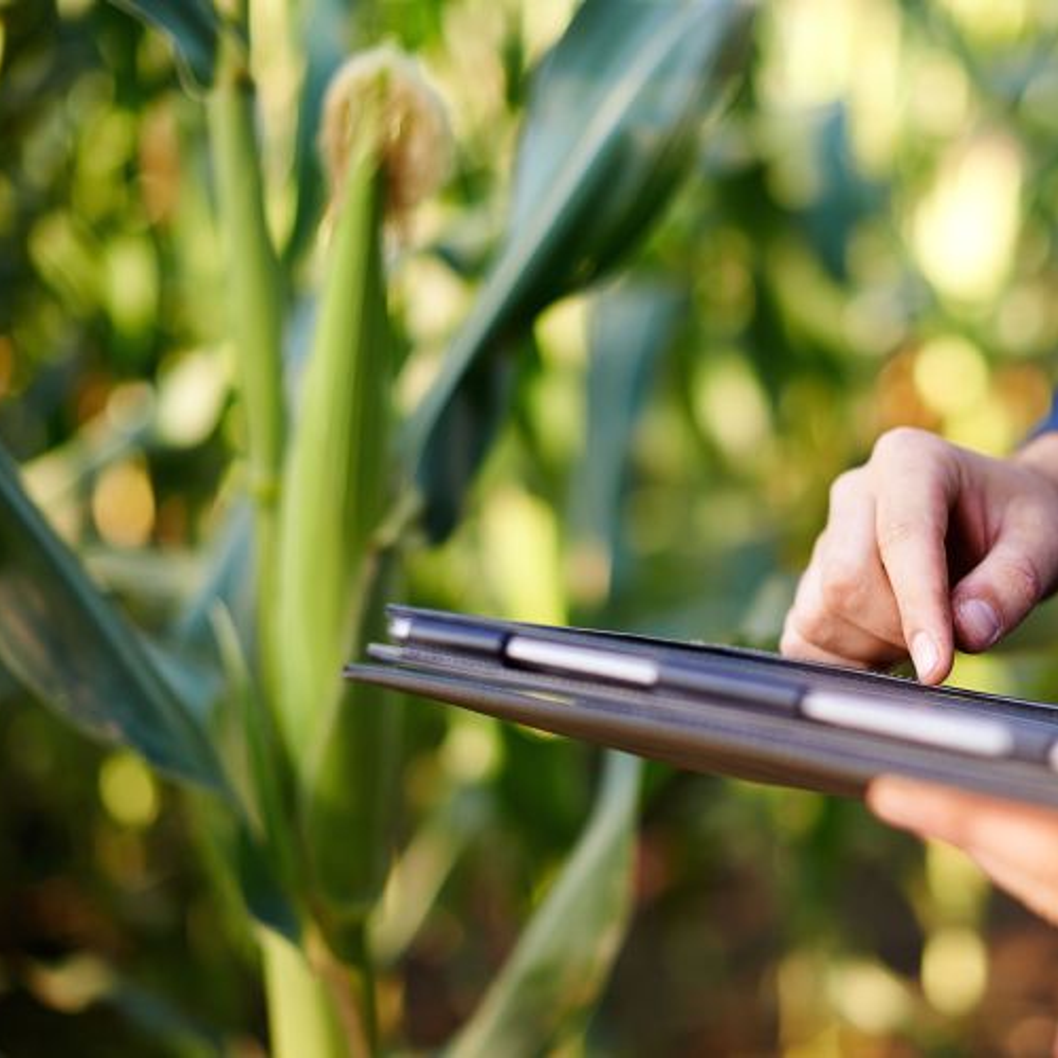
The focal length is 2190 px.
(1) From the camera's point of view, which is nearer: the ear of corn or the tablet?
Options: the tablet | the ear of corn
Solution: the tablet
